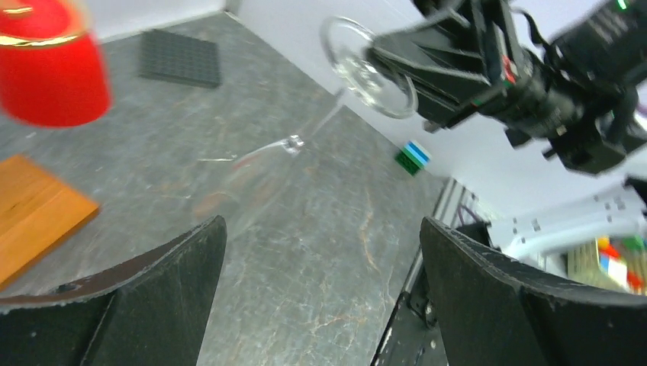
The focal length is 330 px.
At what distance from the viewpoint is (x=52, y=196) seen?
0.402 meters

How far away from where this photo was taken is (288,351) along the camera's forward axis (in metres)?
0.440

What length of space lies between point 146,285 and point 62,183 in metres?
0.445

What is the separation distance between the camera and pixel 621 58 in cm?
23.3

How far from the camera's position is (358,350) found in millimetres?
483

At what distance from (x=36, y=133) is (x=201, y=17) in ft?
1.528

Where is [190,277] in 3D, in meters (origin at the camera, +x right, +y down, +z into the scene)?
(-0.045, 0.031, 0.108)

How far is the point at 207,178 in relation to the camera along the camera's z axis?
0.536 metres

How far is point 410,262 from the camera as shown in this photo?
2.051 ft

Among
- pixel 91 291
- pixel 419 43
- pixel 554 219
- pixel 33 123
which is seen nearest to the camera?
pixel 91 291

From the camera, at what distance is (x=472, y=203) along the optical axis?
2.698 ft

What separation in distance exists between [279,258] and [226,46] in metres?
0.520

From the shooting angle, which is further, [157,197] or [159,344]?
[157,197]

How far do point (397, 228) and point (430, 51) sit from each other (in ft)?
1.591

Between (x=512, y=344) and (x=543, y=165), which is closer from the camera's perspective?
(x=512, y=344)

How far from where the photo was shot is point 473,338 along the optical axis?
0.312 feet

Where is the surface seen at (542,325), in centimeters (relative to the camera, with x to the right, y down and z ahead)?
(4.3, 2.8, 6.5)

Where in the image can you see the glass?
(365, 68)
